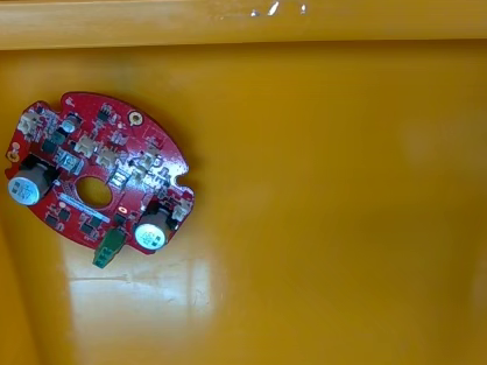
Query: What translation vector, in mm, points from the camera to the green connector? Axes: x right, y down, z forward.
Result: (-71, 36, 235)
